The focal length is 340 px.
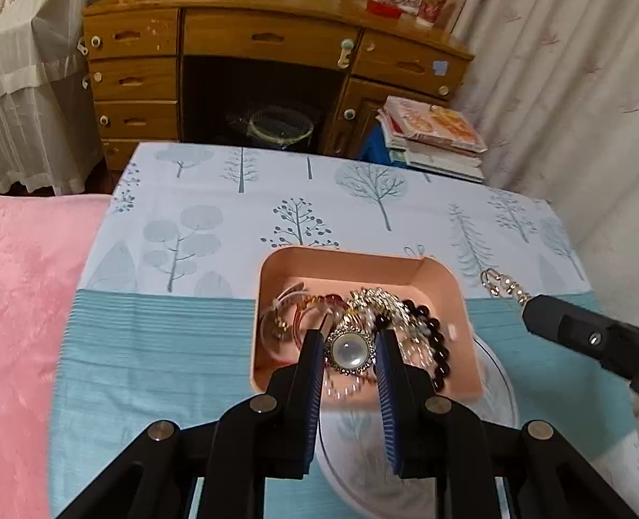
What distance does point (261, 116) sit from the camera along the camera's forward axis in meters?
1.183

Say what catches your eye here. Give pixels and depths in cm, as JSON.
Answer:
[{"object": "pink tray", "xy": [441, 275], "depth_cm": 29.8}, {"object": "wooden desk", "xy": [264, 49], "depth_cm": 79.1}, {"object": "earring", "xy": [501, 284], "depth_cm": 36.1}, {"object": "tablecloth", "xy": [155, 333], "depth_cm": 25.5}, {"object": "round pearl brooch", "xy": [348, 350], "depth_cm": 12.6}]

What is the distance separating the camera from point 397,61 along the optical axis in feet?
2.693

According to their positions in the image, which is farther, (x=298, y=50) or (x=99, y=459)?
(x=298, y=50)

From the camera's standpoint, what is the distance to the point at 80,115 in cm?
88.7

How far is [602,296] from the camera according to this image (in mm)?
428

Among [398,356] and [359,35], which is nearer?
[398,356]

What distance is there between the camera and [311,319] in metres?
0.268

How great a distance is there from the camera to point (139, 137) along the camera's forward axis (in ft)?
3.226

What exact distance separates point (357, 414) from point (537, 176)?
650mm

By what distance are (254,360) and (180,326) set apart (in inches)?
3.47

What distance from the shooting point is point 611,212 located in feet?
1.353

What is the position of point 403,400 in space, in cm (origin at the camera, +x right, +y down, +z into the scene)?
(2.2, 3.7, 8.1)

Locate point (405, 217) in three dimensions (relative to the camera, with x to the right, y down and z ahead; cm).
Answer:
(10.2, -5.0, 39.0)

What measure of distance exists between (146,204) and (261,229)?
5.21 inches

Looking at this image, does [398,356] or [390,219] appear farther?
[390,219]

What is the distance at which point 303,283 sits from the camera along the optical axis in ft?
0.959

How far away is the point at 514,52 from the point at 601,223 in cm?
54.1
